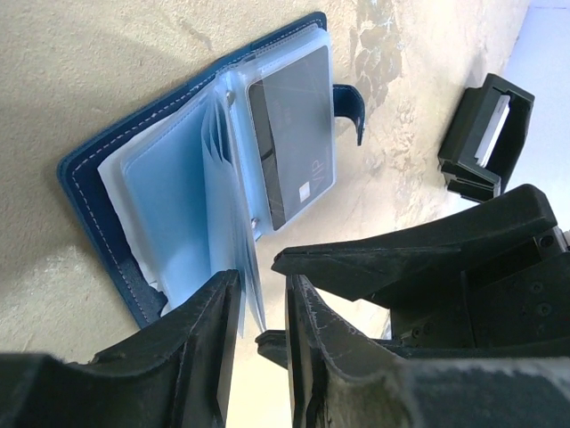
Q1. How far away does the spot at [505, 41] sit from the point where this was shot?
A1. The spot at [505, 41] appears at a camera distance of 61.5 cm.

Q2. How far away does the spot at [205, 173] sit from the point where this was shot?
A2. The spot at [205, 173] appears at a camera distance of 16.6 cm.

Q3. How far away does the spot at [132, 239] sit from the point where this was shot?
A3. The spot at [132, 239] appears at a camera distance of 15.0 cm.

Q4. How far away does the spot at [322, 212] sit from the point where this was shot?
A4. The spot at [322, 212] appears at a camera distance of 28.8 cm.

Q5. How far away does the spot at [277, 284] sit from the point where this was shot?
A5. The spot at [277, 284] appears at a camera distance of 26.9 cm.

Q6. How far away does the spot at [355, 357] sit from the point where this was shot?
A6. The spot at [355, 357] appears at a camera distance of 7.1 cm.

